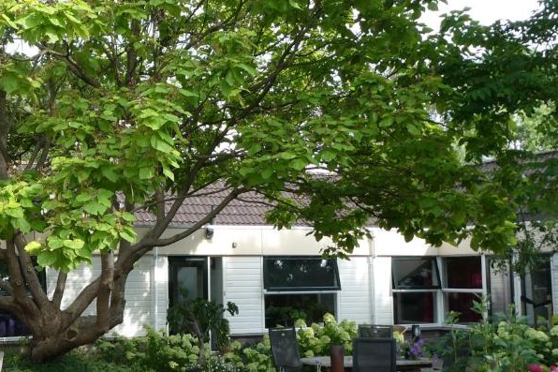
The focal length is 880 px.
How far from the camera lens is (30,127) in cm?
1017

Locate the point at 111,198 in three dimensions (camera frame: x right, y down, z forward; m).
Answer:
(-1.68, 0.12, 8.79)

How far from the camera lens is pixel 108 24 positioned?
964cm

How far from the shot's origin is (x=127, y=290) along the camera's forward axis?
64.1ft

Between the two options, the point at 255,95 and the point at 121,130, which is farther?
the point at 255,95

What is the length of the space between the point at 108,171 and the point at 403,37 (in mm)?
4153

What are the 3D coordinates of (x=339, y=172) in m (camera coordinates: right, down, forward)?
(0.78, -0.17, 11.48)

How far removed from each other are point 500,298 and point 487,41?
42.6 feet

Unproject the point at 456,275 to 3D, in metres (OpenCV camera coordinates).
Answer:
(4.69, 2.35, 23.69)

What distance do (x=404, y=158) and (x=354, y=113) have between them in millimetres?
1313

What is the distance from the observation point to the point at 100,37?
1005 centimetres

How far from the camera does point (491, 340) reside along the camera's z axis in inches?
255

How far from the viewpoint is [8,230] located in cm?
852

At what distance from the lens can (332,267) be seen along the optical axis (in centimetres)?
2212

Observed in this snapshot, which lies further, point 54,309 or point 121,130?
point 54,309

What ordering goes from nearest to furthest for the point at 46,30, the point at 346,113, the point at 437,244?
the point at 46,30, the point at 346,113, the point at 437,244

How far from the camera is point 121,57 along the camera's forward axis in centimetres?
1128

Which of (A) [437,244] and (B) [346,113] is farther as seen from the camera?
(A) [437,244]

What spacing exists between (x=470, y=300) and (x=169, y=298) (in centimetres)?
808

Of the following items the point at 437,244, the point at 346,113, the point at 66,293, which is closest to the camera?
the point at 346,113

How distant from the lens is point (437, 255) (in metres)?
23.9

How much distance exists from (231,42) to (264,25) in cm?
123

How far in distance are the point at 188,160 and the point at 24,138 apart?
299 cm
